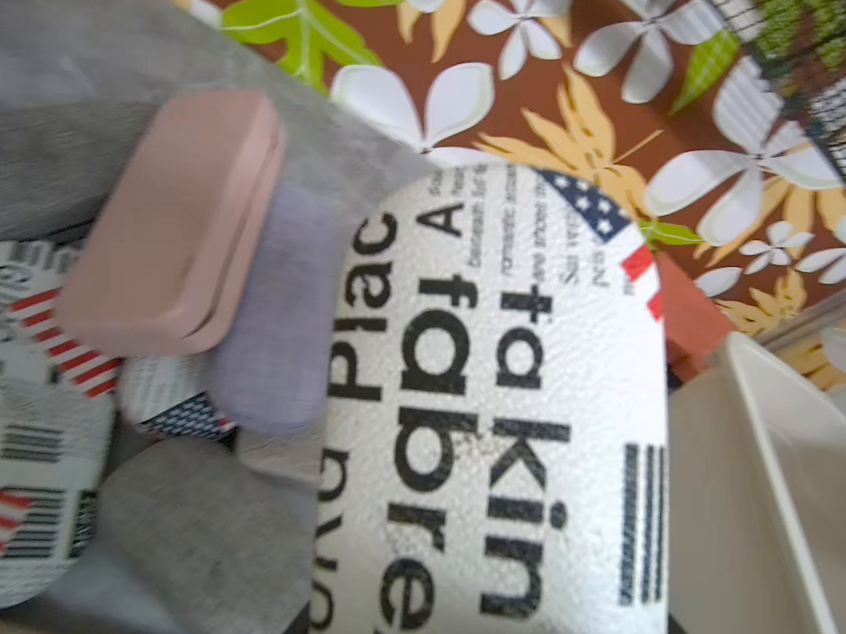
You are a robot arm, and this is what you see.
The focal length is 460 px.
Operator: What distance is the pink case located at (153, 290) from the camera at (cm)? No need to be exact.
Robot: About 21 cm.
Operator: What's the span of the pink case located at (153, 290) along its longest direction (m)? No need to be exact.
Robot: About 0.16 m, I think.
